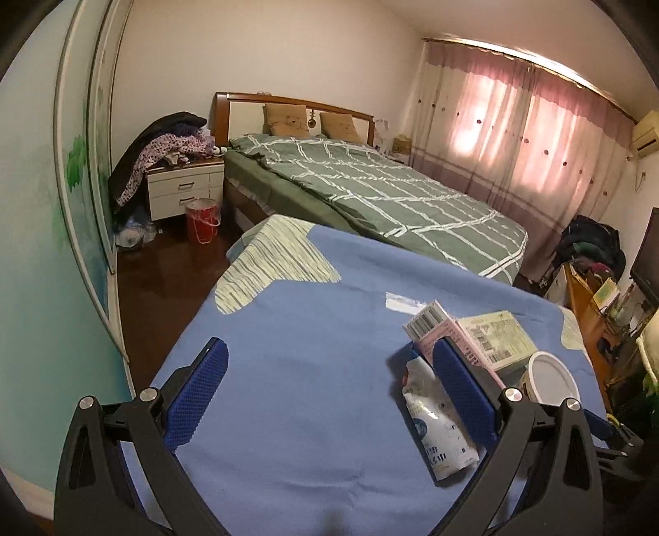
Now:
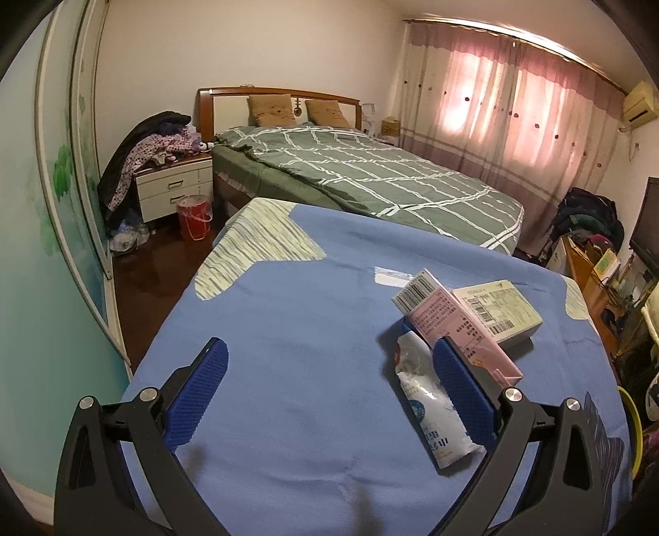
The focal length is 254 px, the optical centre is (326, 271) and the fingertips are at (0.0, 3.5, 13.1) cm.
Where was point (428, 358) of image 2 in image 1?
[432, 381]
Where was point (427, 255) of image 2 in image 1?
[435, 283]
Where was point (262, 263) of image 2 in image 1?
[281, 282]
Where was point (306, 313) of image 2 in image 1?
[323, 334]
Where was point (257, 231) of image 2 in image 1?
[276, 249]
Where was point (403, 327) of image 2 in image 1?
[411, 352]
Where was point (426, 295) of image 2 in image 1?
[435, 325]
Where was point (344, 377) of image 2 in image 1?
[357, 395]
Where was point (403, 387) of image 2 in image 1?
[409, 407]
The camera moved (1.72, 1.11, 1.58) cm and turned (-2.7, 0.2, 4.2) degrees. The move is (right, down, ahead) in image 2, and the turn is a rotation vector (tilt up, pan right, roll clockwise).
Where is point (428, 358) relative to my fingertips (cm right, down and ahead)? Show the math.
Same point in image 1: (432, 381)
Lens distortion: too large to triangulate
Depth by eye ~ 16.9 cm
Right of the camera ~ 7.5 cm
Down from the camera ~ 6.4 cm
From the fingertips = (right, down, depth) - fingertips = (7.5, 6.4, 16.9) - (0.0, 3.5, 13.1) = (7.5, 2.9, 3.8) cm
If I closed now, would that point be between the fingertips? no
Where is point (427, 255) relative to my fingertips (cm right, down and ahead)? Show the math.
Same point in image 1: (435, 283)
Lens distortion: small
Corrected for the turn = (435, 283) rotated by (2.7, -0.2, -4.2) degrees = (434, 263)
Disparity in y = 263 - 255 = 8 px, too small to triangulate
Depth by eye ~ 31.6 cm
Right of the camera ~ 13.3 cm
Down from the camera ~ -2.1 cm
From the fingertips = (right, down, depth) - fingertips = (13.3, -2.1, 31.6) - (0.0, 3.5, 13.1) = (13.3, -5.6, 18.5) cm
If I closed now, would that point be between the fingertips? no
